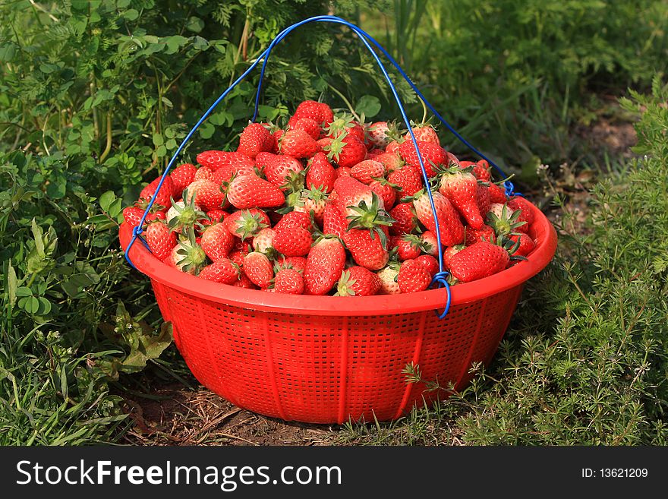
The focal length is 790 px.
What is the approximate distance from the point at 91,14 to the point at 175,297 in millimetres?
1101

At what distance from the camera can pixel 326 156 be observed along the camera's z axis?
2.61 meters

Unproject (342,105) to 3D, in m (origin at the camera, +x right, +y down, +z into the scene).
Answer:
(0.04, -0.64, 3.47)

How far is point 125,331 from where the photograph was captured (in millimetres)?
2771

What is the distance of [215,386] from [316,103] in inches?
42.1

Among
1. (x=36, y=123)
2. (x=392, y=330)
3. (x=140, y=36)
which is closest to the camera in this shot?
(x=392, y=330)

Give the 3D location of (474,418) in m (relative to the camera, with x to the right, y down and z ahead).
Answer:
(0.46, 0.56, 2.58)

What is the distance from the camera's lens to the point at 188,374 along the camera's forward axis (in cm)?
292

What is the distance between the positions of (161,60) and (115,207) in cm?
56

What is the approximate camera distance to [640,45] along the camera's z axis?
5039 mm

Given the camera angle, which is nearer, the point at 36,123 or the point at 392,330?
the point at 392,330

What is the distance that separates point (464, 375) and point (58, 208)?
1.55 metres

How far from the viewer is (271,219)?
8.45 feet

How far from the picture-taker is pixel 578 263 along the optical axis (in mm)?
3053

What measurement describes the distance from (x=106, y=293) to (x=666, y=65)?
3919 mm

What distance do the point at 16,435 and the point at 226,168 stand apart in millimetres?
1049

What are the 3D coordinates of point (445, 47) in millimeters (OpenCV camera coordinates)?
(620, -1118, 4352)

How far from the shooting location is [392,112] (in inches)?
144

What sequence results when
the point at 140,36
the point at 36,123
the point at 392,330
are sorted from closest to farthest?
the point at 392,330
the point at 140,36
the point at 36,123

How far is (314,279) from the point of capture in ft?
7.55

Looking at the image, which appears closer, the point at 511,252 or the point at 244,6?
the point at 511,252

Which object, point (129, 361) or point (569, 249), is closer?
point (129, 361)

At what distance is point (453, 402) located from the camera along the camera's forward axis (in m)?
2.65
